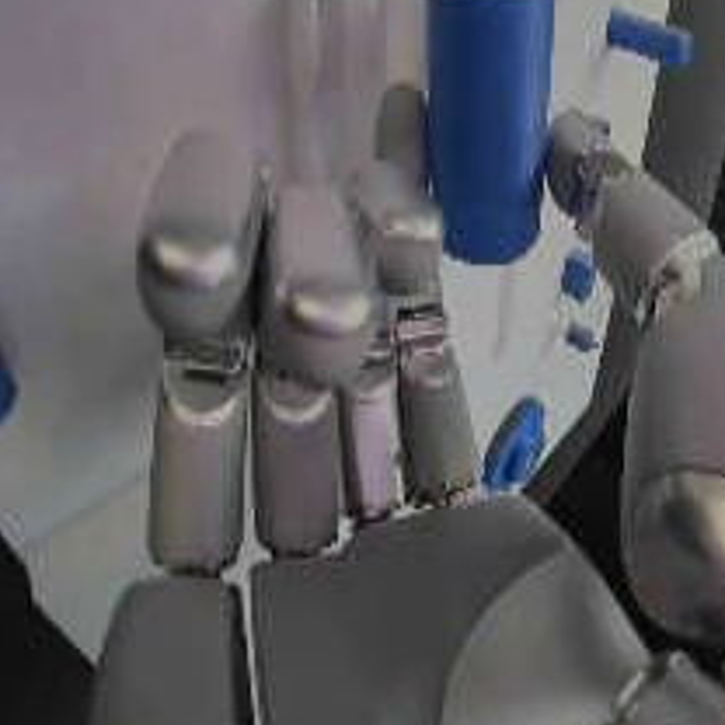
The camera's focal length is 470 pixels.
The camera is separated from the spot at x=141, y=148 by 0.103 m.
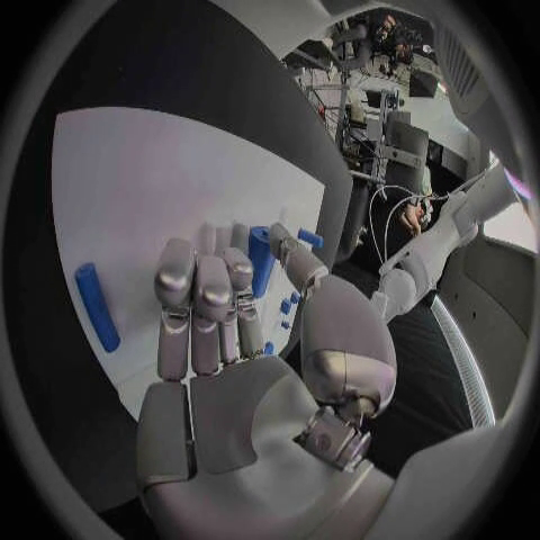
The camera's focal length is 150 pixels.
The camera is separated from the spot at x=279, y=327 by 0.347 m.
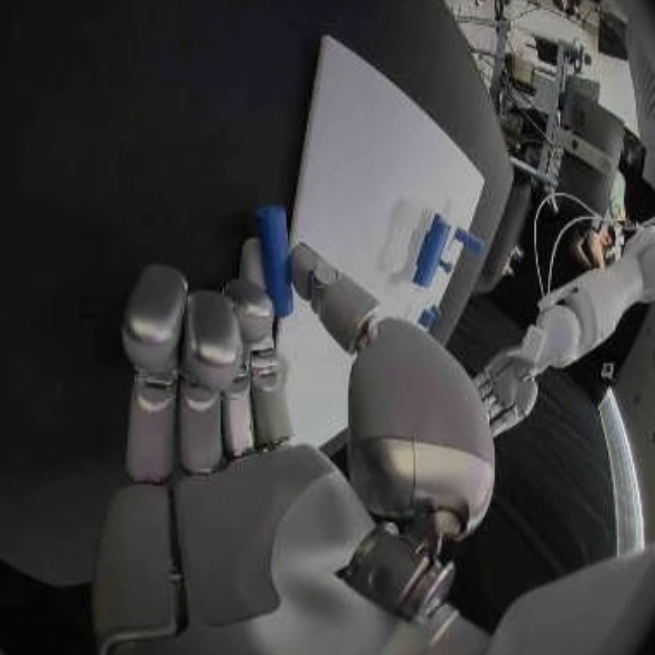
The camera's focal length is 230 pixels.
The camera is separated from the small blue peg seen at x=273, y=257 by 0.115 m.
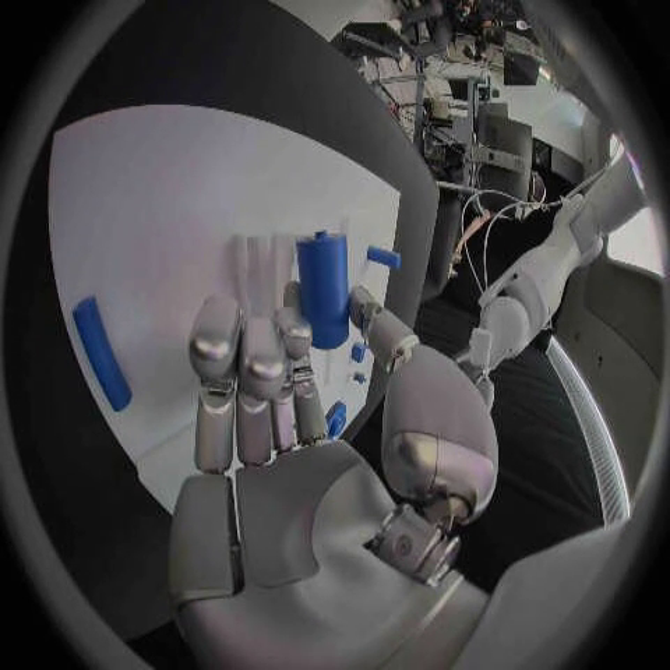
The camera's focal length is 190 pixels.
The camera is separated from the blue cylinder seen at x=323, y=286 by 0.114 m.
